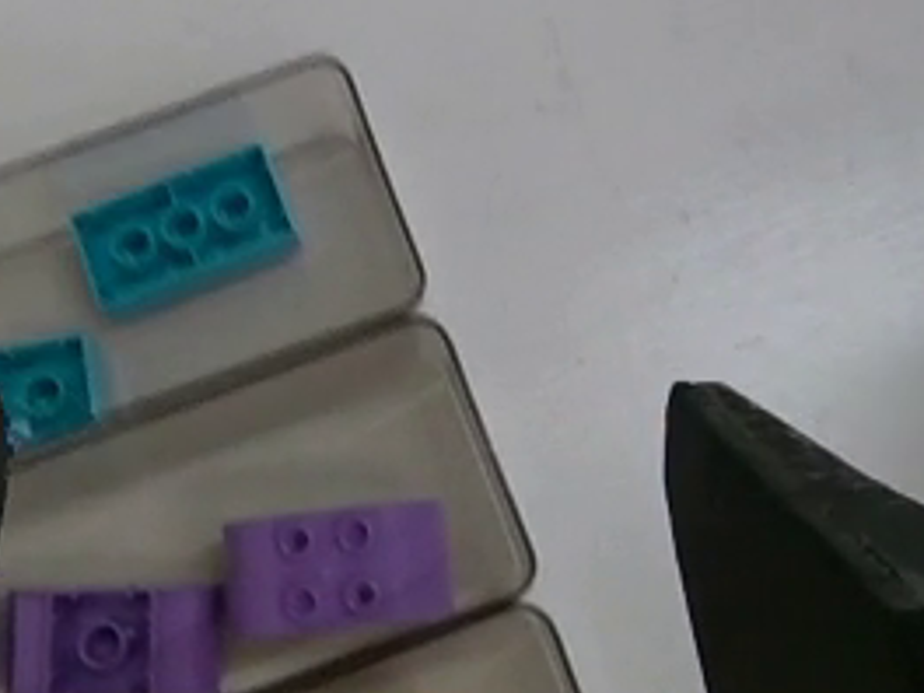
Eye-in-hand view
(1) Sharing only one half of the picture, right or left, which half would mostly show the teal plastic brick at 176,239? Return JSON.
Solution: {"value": "left"}
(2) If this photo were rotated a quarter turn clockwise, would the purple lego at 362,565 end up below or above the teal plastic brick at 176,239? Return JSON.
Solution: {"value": "below"}
